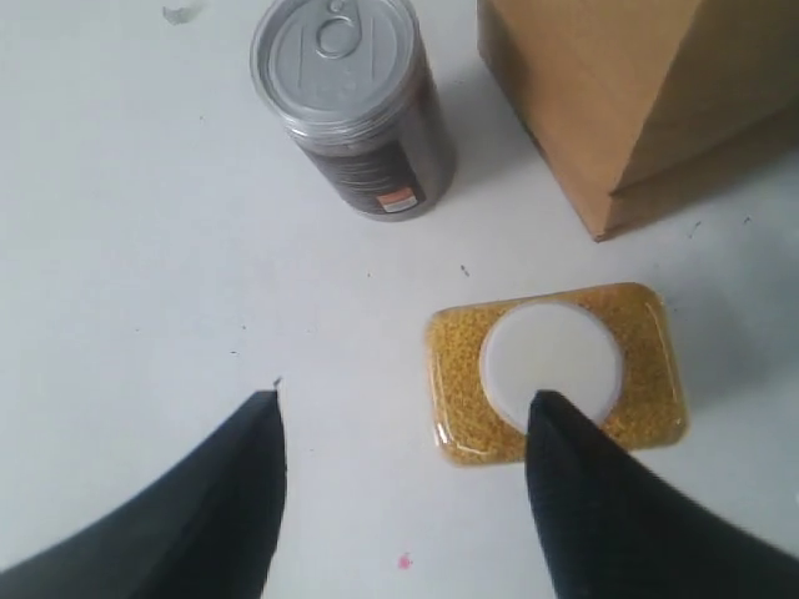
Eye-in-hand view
Prompt: Sliding the cap at pixel (547, 346) straight sideways out of the frame, which way is the longer trip, left or right?
Response: Left.

Prompt: Counting pixel columns from the left edge, does the cap at pixel (547, 346) come before the middle column?
Response: No.

